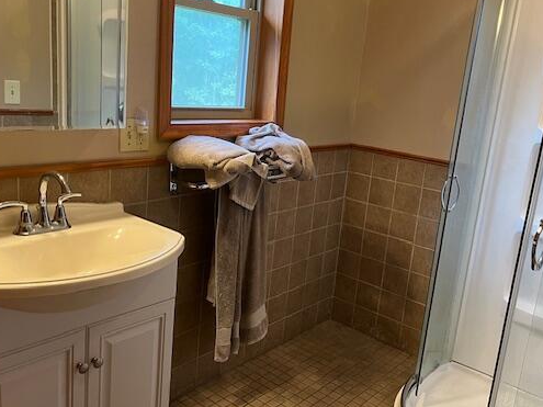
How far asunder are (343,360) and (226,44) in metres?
1.65

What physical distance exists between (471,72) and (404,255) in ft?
3.44

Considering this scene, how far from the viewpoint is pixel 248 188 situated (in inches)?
80.0

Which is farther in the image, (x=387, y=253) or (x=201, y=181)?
(x=387, y=253)

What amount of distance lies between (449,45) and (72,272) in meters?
1.97

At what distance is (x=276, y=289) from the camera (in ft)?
9.09

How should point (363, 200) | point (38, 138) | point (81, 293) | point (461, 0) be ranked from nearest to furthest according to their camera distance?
point (81, 293) < point (38, 138) < point (461, 0) < point (363, 200)

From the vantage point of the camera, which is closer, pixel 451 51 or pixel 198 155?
pixel 198 155

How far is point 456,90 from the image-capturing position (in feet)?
8.56

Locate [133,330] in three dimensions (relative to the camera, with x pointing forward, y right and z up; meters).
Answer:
(1.64, -0.41, -0.37)

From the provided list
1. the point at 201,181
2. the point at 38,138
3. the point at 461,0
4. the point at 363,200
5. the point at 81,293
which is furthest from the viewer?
the point at 363,200

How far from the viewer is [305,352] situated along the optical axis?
287 centimetres

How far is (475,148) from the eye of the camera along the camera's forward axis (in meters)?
2.36

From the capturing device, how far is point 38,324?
139 cm

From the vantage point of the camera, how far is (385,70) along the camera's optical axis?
2832 millimetres

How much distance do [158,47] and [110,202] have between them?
56 cm

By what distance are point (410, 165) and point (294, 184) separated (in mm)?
609

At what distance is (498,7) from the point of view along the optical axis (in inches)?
87.9

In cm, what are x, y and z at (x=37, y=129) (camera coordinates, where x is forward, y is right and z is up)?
(165, -69, 22)

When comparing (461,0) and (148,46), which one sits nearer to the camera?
(148,46)

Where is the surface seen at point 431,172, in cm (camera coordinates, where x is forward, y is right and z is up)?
(272, 79, 15)

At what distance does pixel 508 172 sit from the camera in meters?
2.41

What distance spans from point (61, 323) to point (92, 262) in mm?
272
